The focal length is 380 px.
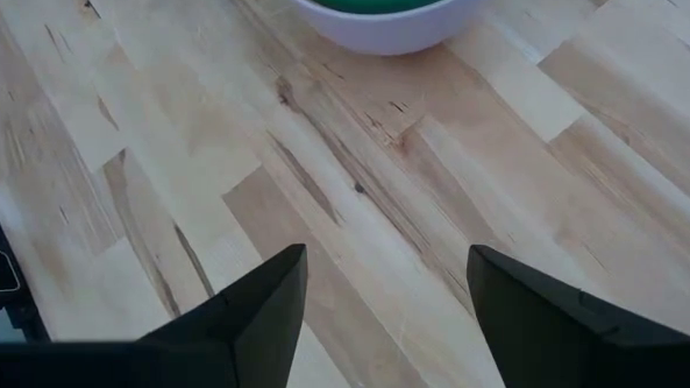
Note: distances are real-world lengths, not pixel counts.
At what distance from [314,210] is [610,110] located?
23.5 cm

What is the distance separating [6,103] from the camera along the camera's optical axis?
39.5 centimetres

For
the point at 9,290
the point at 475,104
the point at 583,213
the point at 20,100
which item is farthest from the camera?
the point at 20,100

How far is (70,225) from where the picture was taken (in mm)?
344

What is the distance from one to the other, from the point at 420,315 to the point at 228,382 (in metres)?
0.23

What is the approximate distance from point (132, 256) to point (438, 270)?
0.25 metres

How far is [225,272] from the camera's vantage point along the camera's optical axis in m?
0.30

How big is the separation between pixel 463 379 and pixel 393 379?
47 mm

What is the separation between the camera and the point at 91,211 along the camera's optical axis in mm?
343

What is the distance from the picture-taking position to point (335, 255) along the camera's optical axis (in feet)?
0.95

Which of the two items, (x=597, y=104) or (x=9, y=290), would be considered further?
(x=9, y=290)

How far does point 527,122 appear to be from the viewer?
28.4cm

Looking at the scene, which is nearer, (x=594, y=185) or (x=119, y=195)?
(x=594, y=185)

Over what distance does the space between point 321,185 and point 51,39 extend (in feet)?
1.13

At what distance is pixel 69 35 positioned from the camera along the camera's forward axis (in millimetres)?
401

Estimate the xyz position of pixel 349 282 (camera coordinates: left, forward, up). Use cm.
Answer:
(-0.4, 28.2, -6.6)

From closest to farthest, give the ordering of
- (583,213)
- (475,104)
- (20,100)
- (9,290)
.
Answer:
(583,213), (475,104), (9,290), (20,100)

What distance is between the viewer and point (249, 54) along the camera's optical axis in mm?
350

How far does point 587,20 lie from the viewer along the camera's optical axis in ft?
0.97

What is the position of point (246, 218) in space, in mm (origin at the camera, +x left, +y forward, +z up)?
(81, 312, -20)

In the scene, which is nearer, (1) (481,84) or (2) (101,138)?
(1) (481,84)

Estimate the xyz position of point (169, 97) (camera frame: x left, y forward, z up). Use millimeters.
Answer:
(163, 356, 90)

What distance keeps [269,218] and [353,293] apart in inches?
3.55
